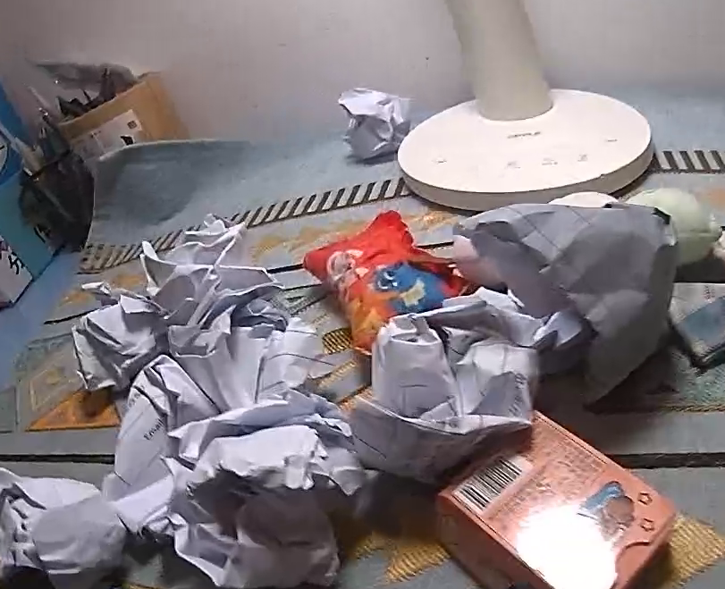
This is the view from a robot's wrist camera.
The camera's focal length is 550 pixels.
(1) Estimate the extra distance from the camera to point (481, 303) compared with point (632, 524). Reply in plain English.
Solution: Roughly 58 millimetres farther from the camera.
(2) Which is farther from the spot the photo was taken from, point (392, 294) or point (584, 95)? Reply in plain English.
Solution: Looks like point (584, 95).
(3) please estimate depth for point (407, 437)
Reply in plain English.
Solution: 144 millimetres, roughly.
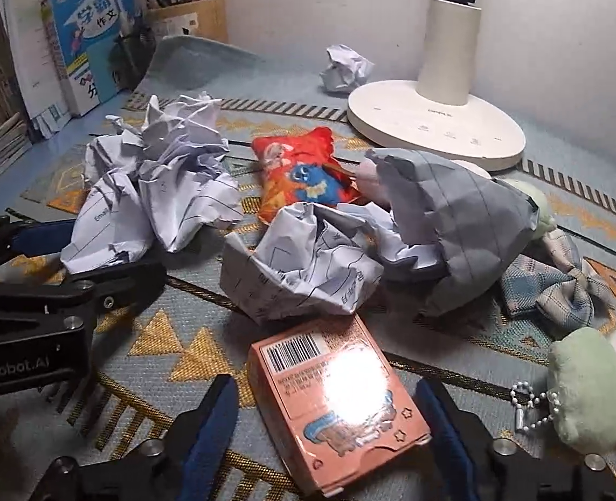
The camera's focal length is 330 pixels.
(4) Which is farther from the spot the photo was taken from, point (600, 241) or point (431, 192)? Reply in plain English.
Solution: Looks like point (600, 241).
(5) please estimate depth for point (177, 206)
Reply in plain English.
Solution: 152 millimetres, roughly.
